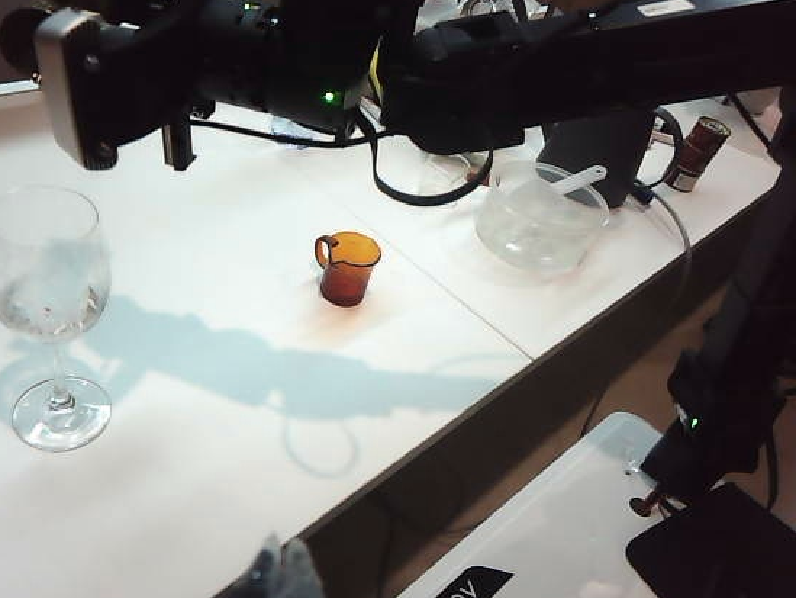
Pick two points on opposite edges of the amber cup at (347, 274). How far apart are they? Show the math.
Real size: about 8.0 cm
Opposite edges: (347, 231), (347, 305)
Apparent size = 305 - 231 = 74 px
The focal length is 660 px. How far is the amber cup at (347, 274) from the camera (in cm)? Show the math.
Depth = focal length * real size / apparent size = 660 * 8.0 / 74 = 71.4 cm
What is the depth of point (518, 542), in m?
0.560
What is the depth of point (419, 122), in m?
0.367
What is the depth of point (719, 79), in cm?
37.1
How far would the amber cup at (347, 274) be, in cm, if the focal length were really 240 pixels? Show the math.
Depth = focal length * real size / apparent size = 240 * 8.0 / 74 = 25.9 cm
